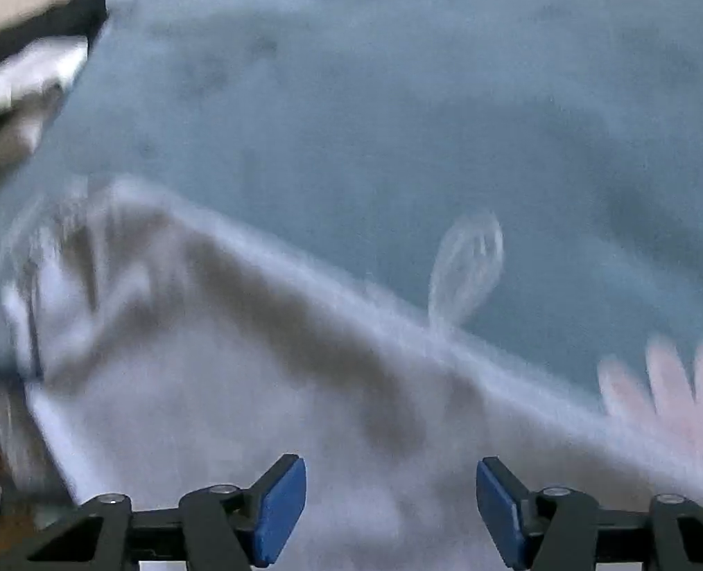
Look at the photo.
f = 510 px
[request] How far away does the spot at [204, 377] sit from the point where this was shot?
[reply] That's 25.7 cm.
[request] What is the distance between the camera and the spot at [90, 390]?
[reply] It's roughly 29.1 cm from the lens.
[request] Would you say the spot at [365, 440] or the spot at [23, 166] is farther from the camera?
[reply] The spot at [23, 166] sits farther back.
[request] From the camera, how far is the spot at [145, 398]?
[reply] It's 26.9 cm away.
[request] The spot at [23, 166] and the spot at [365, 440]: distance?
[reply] 50.2 cm
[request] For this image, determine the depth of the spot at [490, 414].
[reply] About 19.3 cm.
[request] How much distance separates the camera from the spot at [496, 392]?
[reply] I'd estimate 19.3 cm.
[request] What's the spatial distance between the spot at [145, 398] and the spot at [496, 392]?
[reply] 18.9 cm
